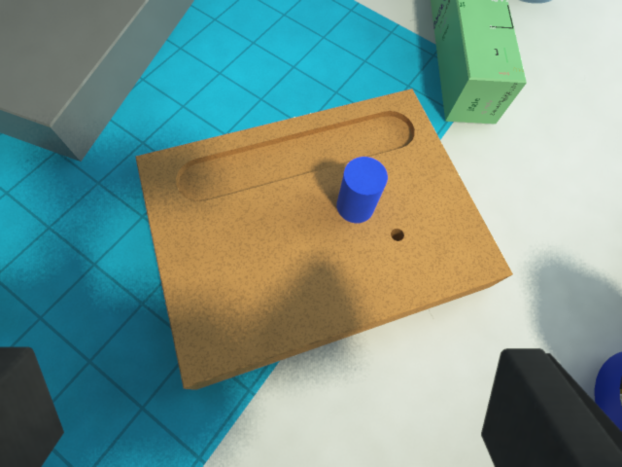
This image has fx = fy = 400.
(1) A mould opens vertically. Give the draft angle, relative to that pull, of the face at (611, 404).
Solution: around 0 degrees
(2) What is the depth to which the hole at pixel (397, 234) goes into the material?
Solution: around 0.8 cm
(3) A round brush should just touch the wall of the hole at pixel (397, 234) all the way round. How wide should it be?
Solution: around 0.6 cm
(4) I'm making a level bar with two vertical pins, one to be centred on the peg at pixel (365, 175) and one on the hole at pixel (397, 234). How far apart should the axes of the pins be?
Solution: around 2.3 cm
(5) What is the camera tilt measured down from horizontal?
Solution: around 67 degrees
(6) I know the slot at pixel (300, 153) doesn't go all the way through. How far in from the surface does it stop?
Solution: around 0.4 cm
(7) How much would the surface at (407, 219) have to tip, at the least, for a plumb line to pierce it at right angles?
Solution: around 0 degrees
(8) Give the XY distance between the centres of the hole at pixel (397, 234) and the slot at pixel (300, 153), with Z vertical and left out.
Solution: around 6.0 cm
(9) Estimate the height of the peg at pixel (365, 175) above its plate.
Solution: around 2.7 cm
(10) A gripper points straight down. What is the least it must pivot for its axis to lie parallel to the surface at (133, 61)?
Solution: around 0 degrees
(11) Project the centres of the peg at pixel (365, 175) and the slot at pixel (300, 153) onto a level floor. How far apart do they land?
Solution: around 3.7 cm
